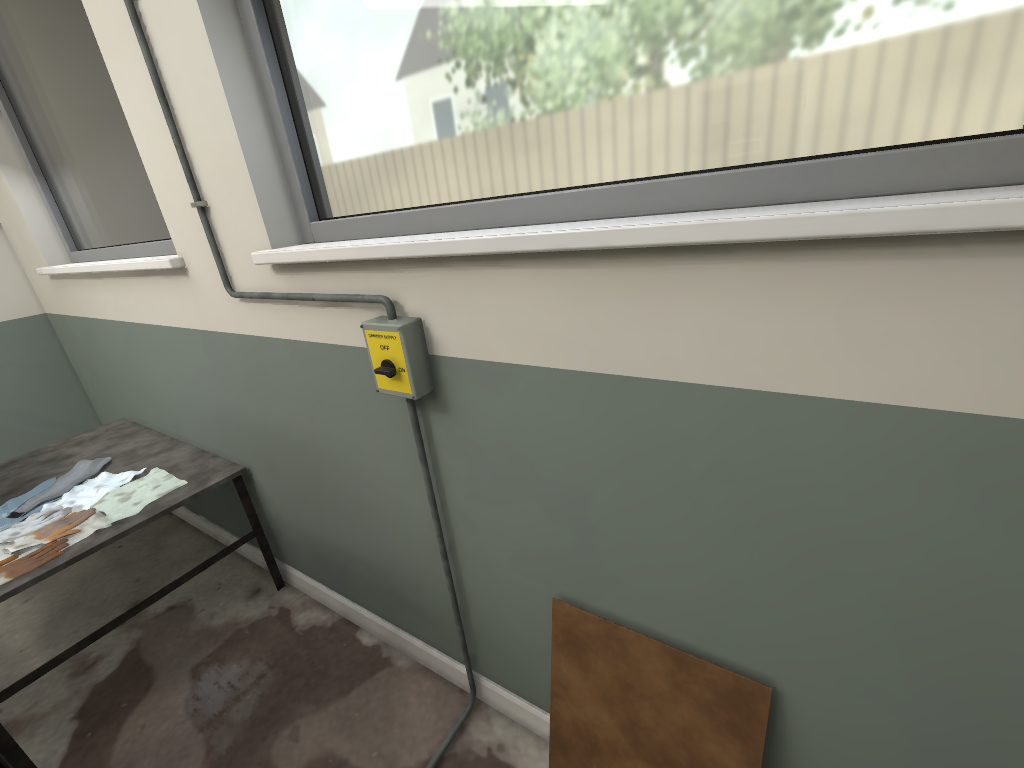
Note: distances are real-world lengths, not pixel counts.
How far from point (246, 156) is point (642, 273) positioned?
94.9cm

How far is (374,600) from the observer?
1555 millimetres

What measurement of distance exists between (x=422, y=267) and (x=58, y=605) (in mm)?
2376

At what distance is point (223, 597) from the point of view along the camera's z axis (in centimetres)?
188.9

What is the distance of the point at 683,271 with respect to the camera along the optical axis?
61.9cm

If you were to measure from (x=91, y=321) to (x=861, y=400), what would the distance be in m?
2.78

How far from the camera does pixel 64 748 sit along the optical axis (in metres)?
1.39

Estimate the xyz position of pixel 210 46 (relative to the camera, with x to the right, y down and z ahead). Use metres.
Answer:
(-0.629, -0.704, 0.958)

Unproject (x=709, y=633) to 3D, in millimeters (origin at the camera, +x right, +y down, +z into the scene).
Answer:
(357, 451, 829)

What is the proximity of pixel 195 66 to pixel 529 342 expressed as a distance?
979 mm

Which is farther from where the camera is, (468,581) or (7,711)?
(7,711)

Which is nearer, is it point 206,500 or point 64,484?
point 64,484

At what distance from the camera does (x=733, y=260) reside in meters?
0.58

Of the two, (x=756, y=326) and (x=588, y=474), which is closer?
(x=756, y=326)

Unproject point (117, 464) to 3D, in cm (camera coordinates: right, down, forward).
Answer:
(-158.2, 32.3, 184.1)

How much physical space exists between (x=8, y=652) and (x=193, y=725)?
39.65 inches

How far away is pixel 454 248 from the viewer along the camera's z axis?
763 millimetres

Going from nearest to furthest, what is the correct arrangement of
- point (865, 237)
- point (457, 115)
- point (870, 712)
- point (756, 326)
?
point (865, 237) → point (756, 326) → point (870, 712) → point (457, 115)

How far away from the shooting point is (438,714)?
135.5 cm

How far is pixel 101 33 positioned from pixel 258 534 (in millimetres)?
1597

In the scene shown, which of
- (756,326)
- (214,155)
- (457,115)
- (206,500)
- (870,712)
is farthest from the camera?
(457,115)

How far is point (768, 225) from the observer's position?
20.24 inches

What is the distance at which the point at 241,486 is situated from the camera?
1.71 m
